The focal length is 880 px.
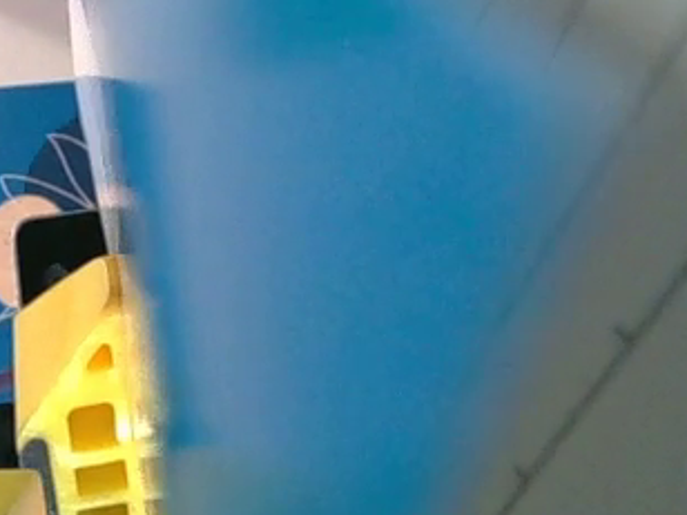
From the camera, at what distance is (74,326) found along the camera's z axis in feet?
0.553

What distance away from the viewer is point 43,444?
16.9 centimetres

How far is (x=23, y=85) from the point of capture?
770 millimetres

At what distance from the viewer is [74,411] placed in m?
0.170

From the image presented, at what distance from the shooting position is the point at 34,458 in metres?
0.170

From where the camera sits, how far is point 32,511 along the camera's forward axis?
3.36 inches

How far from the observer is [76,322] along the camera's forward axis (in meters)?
0.169

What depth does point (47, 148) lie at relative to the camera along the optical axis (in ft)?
2.526
